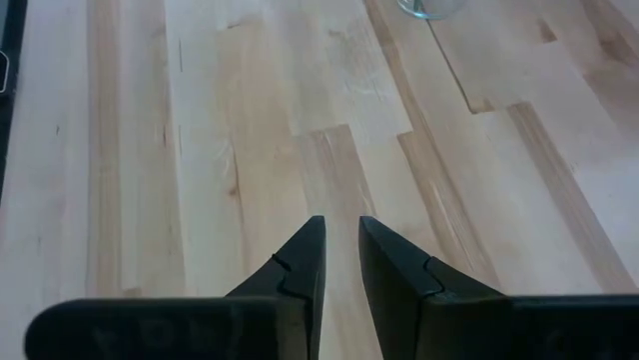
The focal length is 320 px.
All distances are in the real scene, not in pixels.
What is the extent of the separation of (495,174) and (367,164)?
0.281 ft

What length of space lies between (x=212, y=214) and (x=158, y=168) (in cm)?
5.9

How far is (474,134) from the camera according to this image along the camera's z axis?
229 millimetres

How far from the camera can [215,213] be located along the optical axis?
0.746ft

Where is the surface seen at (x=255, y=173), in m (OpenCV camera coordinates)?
(-0.046, -0.003, 0.235)

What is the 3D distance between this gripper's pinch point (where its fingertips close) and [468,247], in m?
0.129

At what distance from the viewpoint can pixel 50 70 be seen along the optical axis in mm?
289

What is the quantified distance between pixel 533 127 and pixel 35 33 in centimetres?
44.1

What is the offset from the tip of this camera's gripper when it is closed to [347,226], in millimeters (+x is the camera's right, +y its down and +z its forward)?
(9, 14, 106)

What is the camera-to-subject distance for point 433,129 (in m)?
0.233

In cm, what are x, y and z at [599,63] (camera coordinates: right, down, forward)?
(20.8, -8.4, 23.8)

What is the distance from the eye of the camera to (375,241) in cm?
8.4

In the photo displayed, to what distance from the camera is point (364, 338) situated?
0.191 m

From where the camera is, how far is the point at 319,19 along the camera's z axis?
0.916 feet

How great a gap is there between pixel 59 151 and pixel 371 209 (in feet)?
0.821

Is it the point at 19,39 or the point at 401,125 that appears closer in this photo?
the point at 401,125

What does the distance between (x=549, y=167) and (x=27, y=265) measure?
14.44 inches

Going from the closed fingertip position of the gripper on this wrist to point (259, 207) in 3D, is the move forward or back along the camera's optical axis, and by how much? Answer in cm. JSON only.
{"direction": "forward", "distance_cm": 11.7}

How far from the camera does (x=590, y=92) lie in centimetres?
23.1

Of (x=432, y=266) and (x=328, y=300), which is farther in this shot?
(x=328, y=300)

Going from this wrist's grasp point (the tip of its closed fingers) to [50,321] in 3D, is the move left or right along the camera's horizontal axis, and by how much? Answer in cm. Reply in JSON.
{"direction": "left", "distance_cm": 3.9}

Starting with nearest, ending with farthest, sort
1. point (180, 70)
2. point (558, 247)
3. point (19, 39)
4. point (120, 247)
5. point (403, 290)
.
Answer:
point (403, 290)
point (558, 247)
point (120, 247)
point (180, 70)
point (19, 39)

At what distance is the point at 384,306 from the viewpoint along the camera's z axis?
0.079m

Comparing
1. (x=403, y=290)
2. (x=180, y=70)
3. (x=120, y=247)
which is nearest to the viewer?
(x=403, y=290)

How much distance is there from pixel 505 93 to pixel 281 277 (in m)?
0.240

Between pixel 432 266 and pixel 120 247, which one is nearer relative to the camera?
pixel 432 266

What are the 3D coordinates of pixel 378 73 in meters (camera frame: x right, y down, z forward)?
(0.047, -0.082, 0.254)
